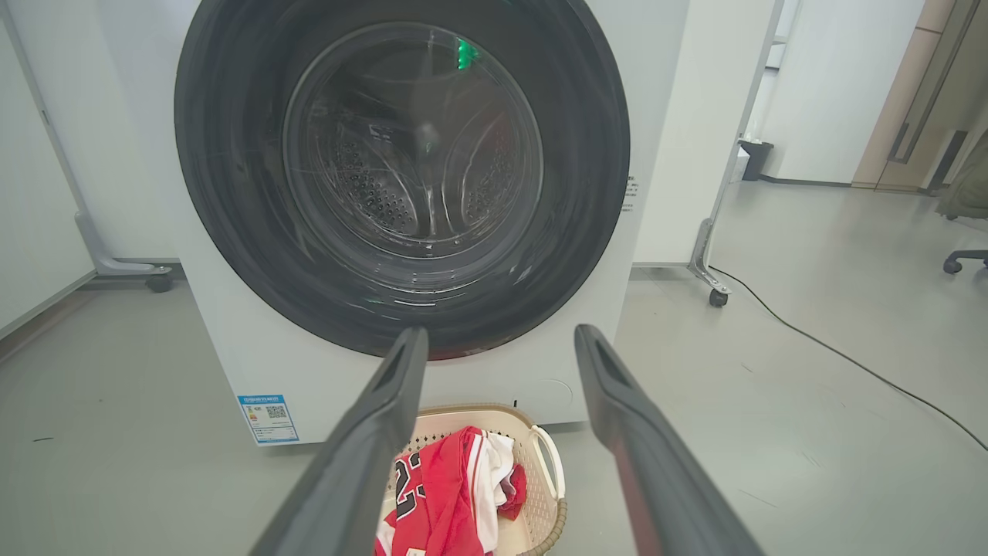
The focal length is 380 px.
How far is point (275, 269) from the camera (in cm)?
40.8
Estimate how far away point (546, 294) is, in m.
0.46
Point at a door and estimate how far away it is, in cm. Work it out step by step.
Pixel: (231, 192)
Endpoints: (185, 180), (624, 180)
Size in the image = 624 - 185 = 439 px
Actual size ≈ 42.4 cm
Distance from the camera = focal length × actual size / size in the image = 380 × 42.4 / 439 = 36.7 cm
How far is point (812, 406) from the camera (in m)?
0.81
